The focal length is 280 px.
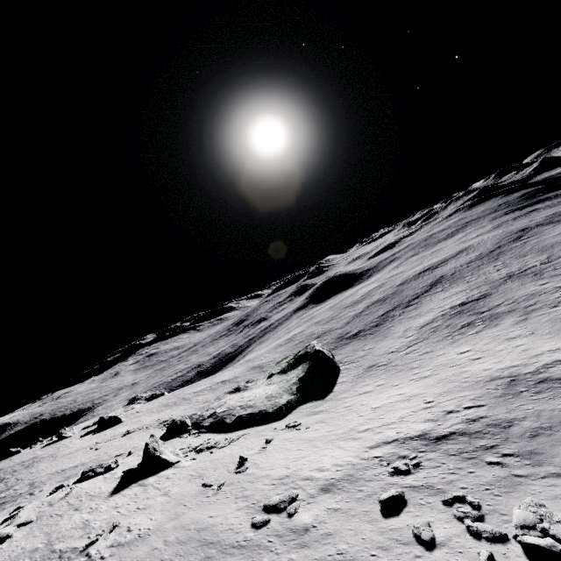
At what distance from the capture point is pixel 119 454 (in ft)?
114

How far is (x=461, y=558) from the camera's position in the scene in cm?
1017

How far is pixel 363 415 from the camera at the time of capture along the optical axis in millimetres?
25594

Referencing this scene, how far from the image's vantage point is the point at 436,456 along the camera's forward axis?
54.2 feet

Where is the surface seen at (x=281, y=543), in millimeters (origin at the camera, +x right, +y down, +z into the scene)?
(62, 12347, 13148)

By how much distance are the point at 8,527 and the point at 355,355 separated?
4634 centimetres

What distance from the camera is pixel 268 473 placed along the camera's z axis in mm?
19922

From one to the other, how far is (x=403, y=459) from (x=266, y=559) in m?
9.52

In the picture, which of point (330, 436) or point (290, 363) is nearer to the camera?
point (330, 436)

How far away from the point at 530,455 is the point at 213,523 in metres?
17.4

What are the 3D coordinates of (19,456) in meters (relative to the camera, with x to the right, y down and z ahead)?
(-58.13, 39.18, 62.53)

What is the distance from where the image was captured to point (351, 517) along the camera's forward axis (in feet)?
44.7

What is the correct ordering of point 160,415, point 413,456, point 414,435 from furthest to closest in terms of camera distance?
point 160,415, point 414,435, point 413,456

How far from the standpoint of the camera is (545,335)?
86.5ft

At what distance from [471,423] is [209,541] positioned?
56.1 feet

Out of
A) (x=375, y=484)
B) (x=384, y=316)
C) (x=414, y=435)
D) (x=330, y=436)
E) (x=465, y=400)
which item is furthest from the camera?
(x=384, y=316)

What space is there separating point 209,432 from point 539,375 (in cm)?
3533

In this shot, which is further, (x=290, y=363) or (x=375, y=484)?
(x=290, y=363)

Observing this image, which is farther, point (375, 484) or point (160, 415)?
point (160, 415)

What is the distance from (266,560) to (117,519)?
40.9 feet

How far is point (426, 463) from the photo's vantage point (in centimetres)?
1620

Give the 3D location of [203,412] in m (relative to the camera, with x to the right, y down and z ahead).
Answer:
(-12.07, 20.75, 44.12)

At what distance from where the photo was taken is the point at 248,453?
24.9 meters
